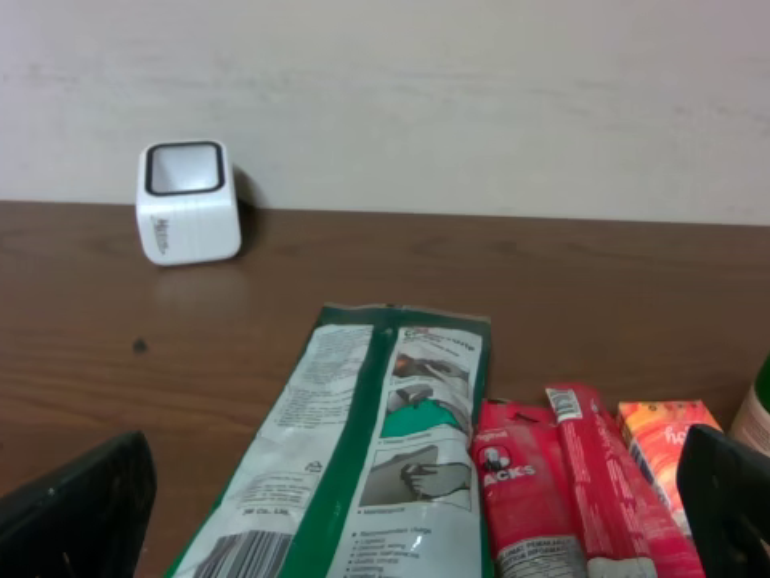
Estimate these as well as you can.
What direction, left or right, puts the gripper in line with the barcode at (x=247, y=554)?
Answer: Left
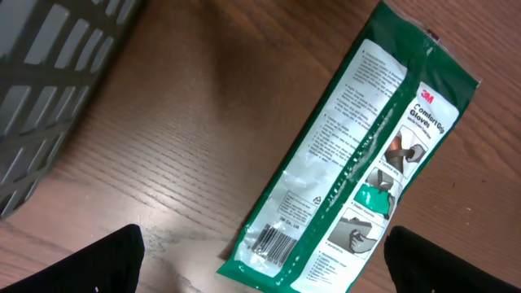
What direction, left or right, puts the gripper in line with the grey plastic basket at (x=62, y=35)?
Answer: Left
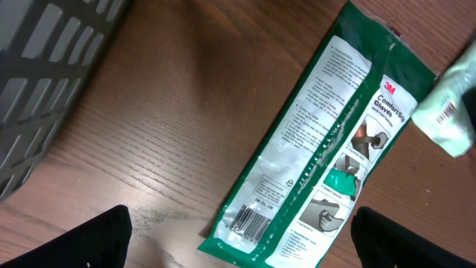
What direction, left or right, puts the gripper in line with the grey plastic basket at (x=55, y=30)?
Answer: Left
